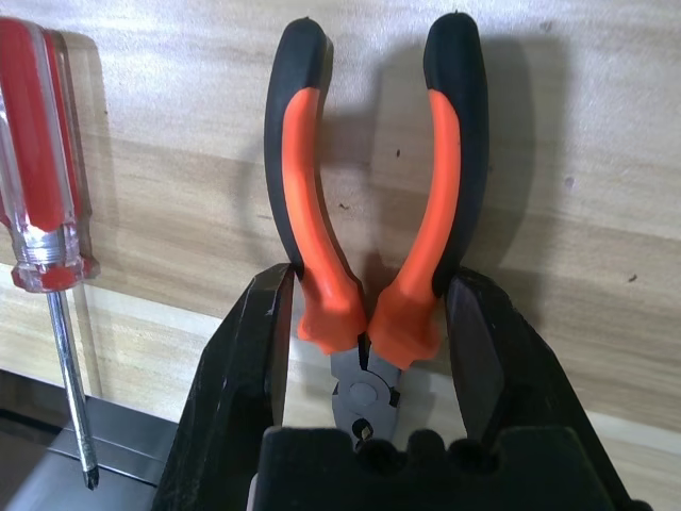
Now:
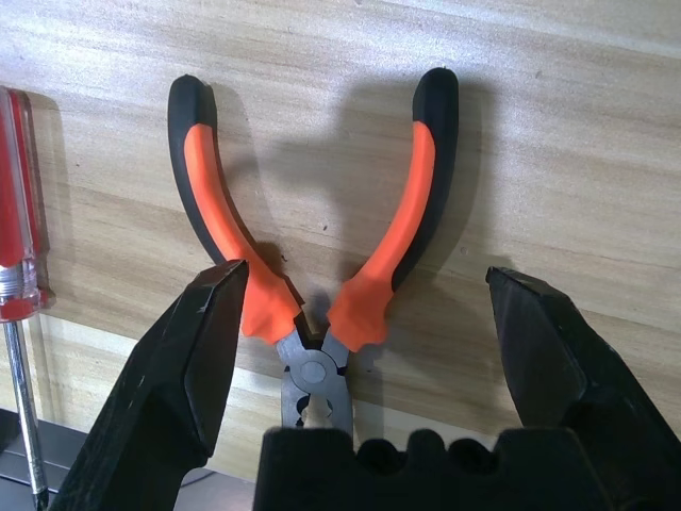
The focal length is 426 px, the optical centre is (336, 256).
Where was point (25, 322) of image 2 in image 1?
[68, 292]
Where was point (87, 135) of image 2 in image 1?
[121, 79]
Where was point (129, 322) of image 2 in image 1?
[171, 288]
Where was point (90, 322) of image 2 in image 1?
[133, 290]
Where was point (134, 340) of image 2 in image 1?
[178, 310]
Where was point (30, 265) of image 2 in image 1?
[71, 230]
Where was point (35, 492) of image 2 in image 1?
[85, 469]
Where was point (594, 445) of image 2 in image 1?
on the gripper
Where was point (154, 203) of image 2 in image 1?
[193, 151]
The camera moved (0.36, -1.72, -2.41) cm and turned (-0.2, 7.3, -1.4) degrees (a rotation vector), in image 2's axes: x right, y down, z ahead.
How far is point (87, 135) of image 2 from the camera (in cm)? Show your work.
Same point in image 1: (121, 79)
Lens distortion: small
Without the rotation = (121, 79) rotated by (0.2, -7.3, 1.4) degrees = (52, 57)
Disparity in y = 57 − 135 = -78 px
Pixels from centre = 57 − 256 = -199 px
Depth = (focal length × move down − pixels from centre × move ahead) / disparity = (426 × (-1.72) − (-199) × (-2.41)) / (-78) = (-732.72 − 479.59) / (-78) = -1212.31 / (-78) = 15.5 cm
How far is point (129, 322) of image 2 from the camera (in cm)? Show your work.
Same point in image 1: (171, 288)
Lens distortion: small
Without the rotation = (171, 288) rotated by (0.2, -7.3, 1.4) degrees = (104, 283)
Disparity in y = 283 − 322 = -39 px
Pixels from centre = 283 − 256 = 27 px
Depth = (focal length × move down − pixels from centre × move ahead) / disparity = (426 × (-1.72) − 27 × (-2.41)) / (-39) = (-732.72 − (-65.07)) / (-39) = -667.65 / (-39) = 17.1 cm
